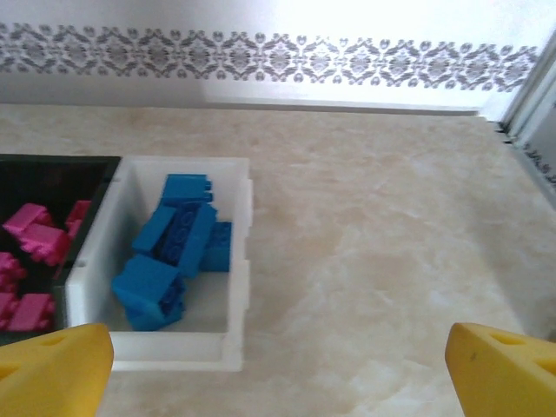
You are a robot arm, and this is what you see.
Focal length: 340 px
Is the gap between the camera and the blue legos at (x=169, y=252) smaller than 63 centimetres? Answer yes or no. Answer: yes
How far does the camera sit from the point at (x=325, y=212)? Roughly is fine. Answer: 39 centimetres
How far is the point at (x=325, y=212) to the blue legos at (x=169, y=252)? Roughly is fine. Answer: 18 centimetres
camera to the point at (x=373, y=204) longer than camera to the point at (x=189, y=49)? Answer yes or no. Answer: no
